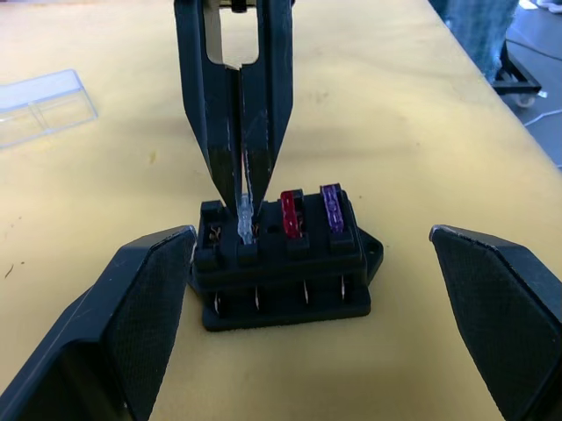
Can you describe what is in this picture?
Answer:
A pair of dark gripping tips holds a pale piece at a black block fitted with red and purple pieces, on a light tan table with a clear object at the left.
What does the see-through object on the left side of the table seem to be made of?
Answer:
It seems to be made of clear plastic.
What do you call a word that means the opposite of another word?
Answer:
A word with the opposite meaning is called an antonym.
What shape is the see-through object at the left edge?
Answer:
Roughly rectangular.
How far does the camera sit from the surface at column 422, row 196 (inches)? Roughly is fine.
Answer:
7 inches
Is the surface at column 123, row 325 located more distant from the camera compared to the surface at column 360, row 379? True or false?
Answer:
False
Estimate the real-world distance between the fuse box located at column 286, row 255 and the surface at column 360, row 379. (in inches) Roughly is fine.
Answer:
2 inches
